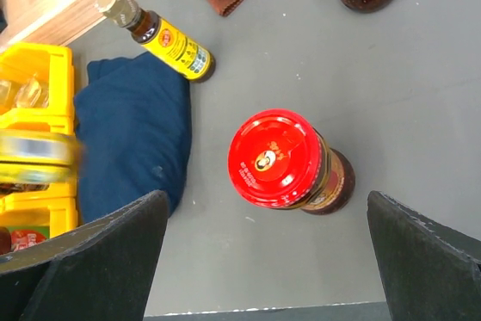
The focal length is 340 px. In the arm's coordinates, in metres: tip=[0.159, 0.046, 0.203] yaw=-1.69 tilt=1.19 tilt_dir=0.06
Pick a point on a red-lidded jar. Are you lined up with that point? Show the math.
Red-lidded jar: at (284, 166)
Going straight down, the gripper lands at: (354, 225)
Gap right in the image ≈ -0.015 m
Gap up in the image ≈ 0.028 m
Image right, in the arm's axes = (cos(yaw), sin(yaw)) = (cos(-1.69), sin(-1.69)) = (-0.119, -0.993)
Image up, in the arm's axes = (-sin(yaw), cos(yaw)) = (0.993, -0.119)
Move = gap right × image right + gap up × image up = -0.015 × (-0.119, -0.993) + 0.028 × (0.993, -0.119) = (0.030, 0.012) m
Goal = tip + move = (0.159, 0.046) + (0.030, 0.012) = (0.189, 0.058) m
Distance to move = √(0.030² + 0.012²) = 0.032 m
Lined up (within 0.02 m)? 0.032 ≥ 0.02, so no
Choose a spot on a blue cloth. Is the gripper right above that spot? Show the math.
Blue cloth: at (134, 106)
Going straight down, the gripper lands at: (354, 225)
Gap right in the image ≈ -0.259 m
Gap up in the image ≈ 0.152 m
Image right, in the arm's axes = (cos(yaw), sin(yaw)) = (cos(-1.69), sin(-1.69)) = (-0.119, -0.993)
Image up, in the arm's axes = (-sin(yaw), cos(yaw)) = (0.993, -0.119)
Move = gap right × image right + gap up × image up = -0.259 × (-0.119, -0.993) + 0.152 × (0.993, -0.119) = (0.182, 0.239) m
Goal = tip + move = (0.159, 0.046) + (0.182, 0.239) = (0.341, 0.285) m
Distance to move = √(0.182² + 0.239²) = 0.300 m
Lined up (within 0.02 m)? 0.300 ≥ 0.02, so no
